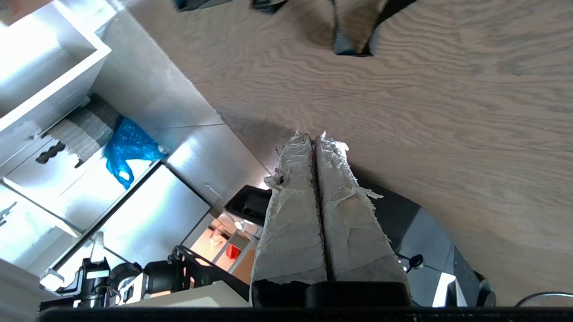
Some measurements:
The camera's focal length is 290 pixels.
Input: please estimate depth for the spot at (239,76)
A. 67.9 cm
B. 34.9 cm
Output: A
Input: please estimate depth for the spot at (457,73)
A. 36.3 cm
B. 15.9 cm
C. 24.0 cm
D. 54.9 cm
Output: A
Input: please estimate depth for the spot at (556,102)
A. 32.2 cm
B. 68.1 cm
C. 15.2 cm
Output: A
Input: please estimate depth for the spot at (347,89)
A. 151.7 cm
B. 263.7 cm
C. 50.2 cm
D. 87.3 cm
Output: C
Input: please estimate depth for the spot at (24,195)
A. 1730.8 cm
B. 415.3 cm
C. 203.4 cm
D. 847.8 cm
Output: C
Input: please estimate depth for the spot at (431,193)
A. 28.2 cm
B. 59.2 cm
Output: B
